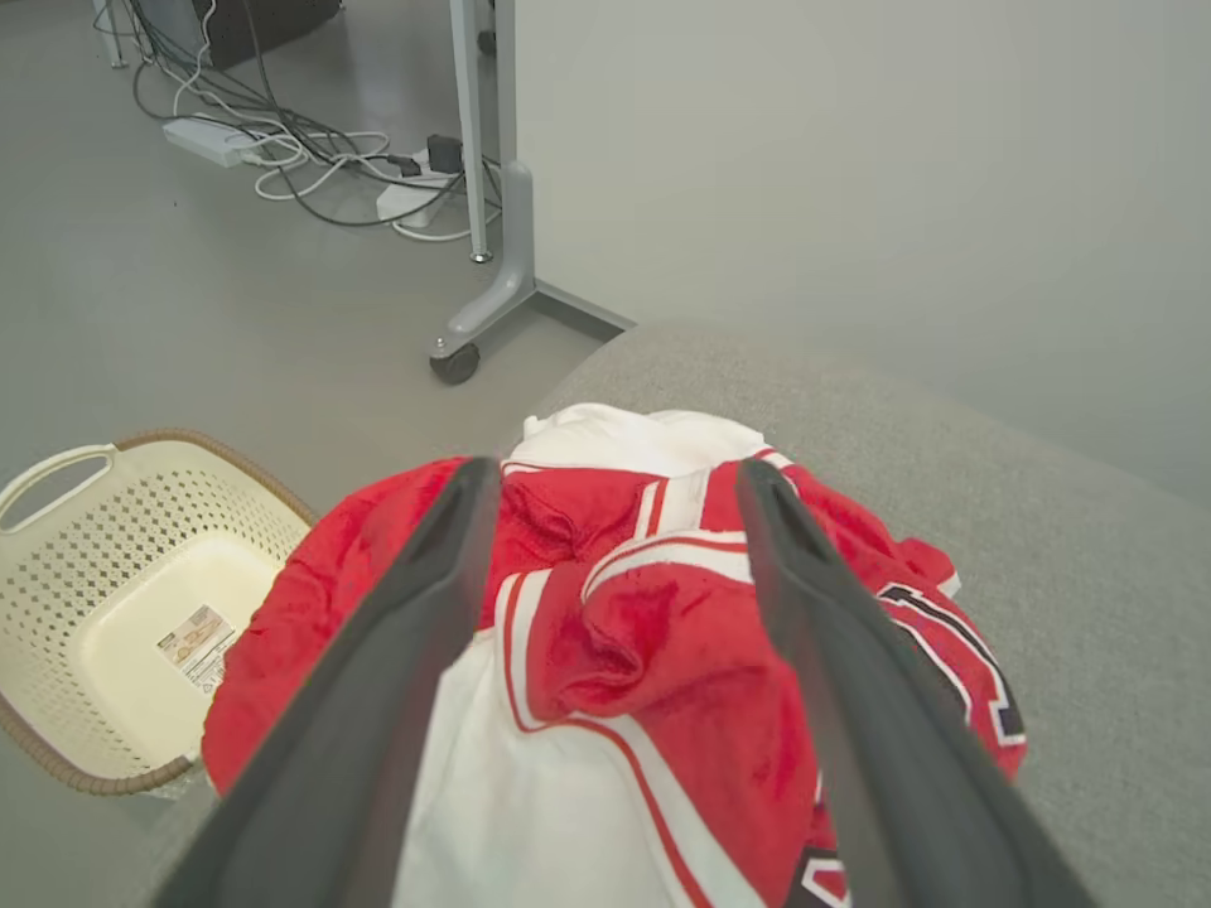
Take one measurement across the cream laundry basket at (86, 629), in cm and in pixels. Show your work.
True size ~ 26.9 cm
Endpoints: (26, 752), (183, 431)
Size in the image = sqrt((183 - 26)**2 + (752 - 431)**2) = 357 px
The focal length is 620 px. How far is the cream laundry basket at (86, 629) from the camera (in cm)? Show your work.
Depth = focal length * true size / size in the image = 620 * 26.9 / 357 = 46.7 cm
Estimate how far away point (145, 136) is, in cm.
121.5
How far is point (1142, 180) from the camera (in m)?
0.47
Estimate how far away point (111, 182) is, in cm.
110.3
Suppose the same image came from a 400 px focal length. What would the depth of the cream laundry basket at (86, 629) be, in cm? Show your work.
Depth = focal length * true size / size in the image = 400 * 26.9 / 357 = 30.1 cm
